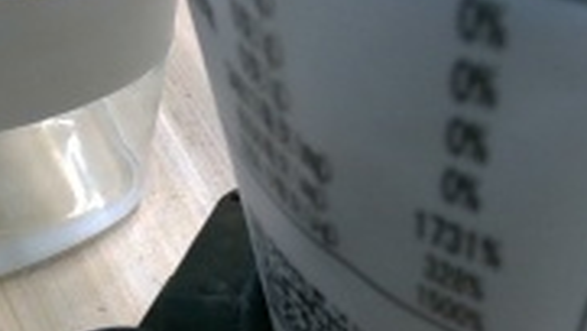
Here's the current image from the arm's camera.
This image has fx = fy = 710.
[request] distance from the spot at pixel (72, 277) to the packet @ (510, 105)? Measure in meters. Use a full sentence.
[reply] The distance from the spot at pixel (72, 277) to the packet @ (510, 105) is 0.176 m.
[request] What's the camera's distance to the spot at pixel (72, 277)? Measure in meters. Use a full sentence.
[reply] Seen from the camera, the spot at pixel (72, 277) lies at a depth of 0.198 m.
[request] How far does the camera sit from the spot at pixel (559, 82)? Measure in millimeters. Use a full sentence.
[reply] In this image, the depth of the spot at pixel (559, 82) is roughly 38 mm.
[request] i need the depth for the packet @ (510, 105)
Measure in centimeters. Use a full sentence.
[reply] The z-distance from the camera to the packet @ (510, 105) is 4.1 cm.
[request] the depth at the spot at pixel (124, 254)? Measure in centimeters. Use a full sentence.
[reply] The spot at pixel (124, 254) has a depth from the camera of 20.4 cm.
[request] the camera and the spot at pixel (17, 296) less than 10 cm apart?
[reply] No
